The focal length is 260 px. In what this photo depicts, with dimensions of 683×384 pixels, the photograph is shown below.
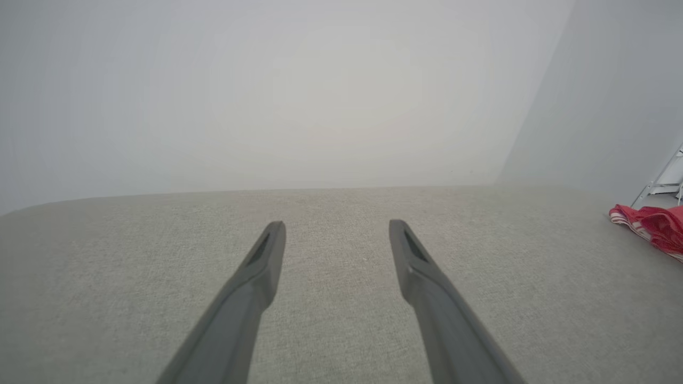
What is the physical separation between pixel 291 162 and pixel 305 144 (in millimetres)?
48

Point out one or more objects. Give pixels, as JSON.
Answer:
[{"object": "garment", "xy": [653, 224]}]

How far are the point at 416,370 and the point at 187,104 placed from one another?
494 mm

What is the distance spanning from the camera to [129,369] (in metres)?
0.162

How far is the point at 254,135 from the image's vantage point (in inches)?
19.77

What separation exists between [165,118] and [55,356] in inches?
15.08

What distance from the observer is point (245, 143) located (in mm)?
505

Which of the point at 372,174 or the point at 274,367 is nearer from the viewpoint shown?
the point at 274,367

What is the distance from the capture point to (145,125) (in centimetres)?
44.7

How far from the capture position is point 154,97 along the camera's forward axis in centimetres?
43.0

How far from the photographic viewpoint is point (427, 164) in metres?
0.647

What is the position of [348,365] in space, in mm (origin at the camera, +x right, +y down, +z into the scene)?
(6, 119, 171)

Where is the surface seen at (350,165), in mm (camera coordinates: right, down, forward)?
(25, -45, 587)

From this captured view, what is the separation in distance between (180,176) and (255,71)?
24.8 centimetres

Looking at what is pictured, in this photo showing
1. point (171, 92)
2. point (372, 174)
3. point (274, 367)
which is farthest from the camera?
point (372, 174)

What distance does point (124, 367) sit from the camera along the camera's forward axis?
16.2 cm

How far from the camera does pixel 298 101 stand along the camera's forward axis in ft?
1.619

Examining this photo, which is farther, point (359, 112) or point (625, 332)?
point (359, 112)
